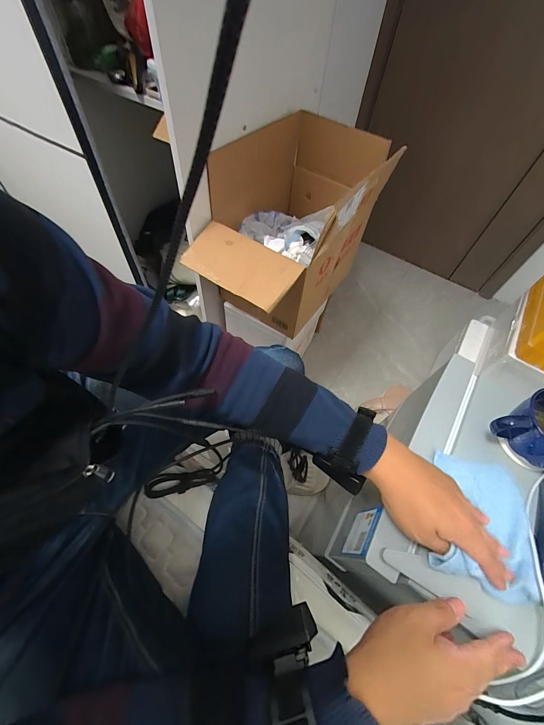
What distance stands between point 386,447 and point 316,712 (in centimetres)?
22.8

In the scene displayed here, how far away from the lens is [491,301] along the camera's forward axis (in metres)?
1.567

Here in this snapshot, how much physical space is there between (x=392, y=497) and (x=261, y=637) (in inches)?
7.63

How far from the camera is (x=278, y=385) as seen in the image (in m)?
0.360

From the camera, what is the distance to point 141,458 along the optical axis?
0.456 meters

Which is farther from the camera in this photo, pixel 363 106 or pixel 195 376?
pixel 363 106

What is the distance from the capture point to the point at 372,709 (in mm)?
239

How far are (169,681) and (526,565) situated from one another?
405 mm

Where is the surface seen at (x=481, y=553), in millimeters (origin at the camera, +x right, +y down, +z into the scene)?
(220, 201, 307)

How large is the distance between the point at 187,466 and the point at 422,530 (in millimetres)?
425

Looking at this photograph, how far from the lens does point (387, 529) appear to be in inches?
14.34

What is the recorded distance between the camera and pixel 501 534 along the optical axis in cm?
36.3

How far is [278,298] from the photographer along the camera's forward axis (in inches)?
22.31

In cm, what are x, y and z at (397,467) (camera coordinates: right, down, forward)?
(13.9, 11.6, 32.4)

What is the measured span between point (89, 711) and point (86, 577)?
147mm

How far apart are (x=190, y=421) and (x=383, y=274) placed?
5.117 ft

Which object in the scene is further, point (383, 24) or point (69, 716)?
point (383, 24)

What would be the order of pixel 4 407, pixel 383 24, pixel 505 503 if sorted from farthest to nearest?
pixel 383 24 > pixel 505 503 > pixel 4 407

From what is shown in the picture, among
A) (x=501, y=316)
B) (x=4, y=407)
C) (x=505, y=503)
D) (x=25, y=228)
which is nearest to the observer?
(x=25, y=228)

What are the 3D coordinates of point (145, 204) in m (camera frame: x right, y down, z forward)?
(-0.463, -0.578, 1.072)

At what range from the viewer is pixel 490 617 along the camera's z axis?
0.323 metres

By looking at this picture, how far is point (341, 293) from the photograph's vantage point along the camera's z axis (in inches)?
58.07

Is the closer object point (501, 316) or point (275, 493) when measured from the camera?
point (275, 493)
